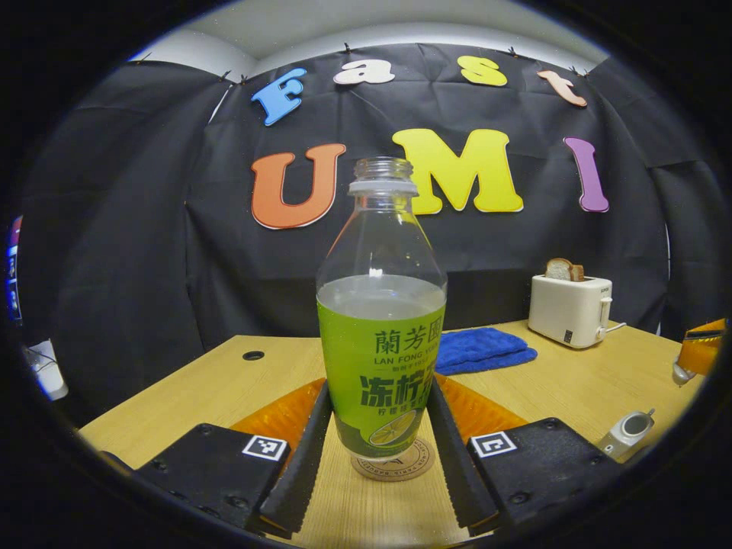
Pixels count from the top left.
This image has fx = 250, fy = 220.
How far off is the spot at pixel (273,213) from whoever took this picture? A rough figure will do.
61 cm
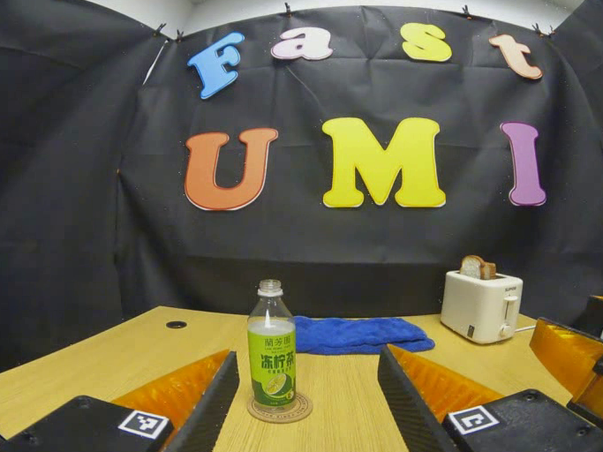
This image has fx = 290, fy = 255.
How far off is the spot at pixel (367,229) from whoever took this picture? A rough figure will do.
71 cm
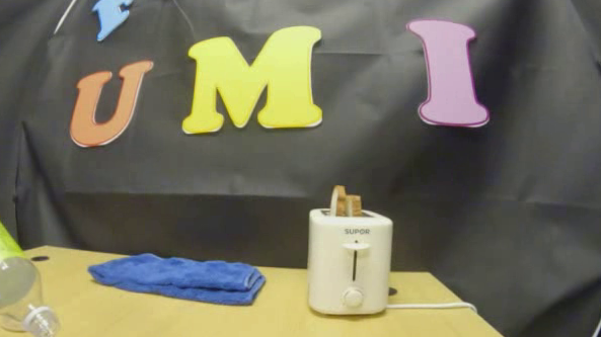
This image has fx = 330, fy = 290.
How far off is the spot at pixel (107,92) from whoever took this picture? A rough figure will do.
85 cm
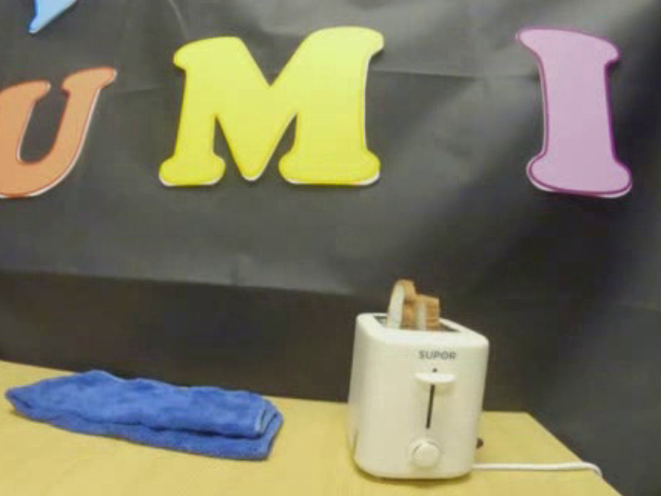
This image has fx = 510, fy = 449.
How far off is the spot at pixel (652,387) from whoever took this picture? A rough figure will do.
57 cm
